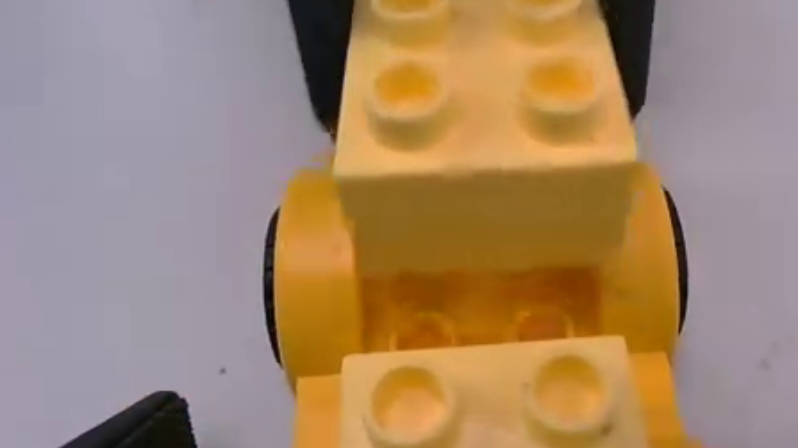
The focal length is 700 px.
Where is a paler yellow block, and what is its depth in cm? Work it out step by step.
Position in the image: (488, 145)
Edges: (339, 127), (628, 116)
Size in pixels = sqrt((628 - 339)^2 + (127 - 116)^2) = 289 px
Actual size: about 3.3 cm
Distance = focal length * actual size / size in pixels = 700 * 3.3 / 289 = 8.0 cm
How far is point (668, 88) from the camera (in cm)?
16.3
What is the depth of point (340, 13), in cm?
8.8
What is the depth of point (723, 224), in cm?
13.8
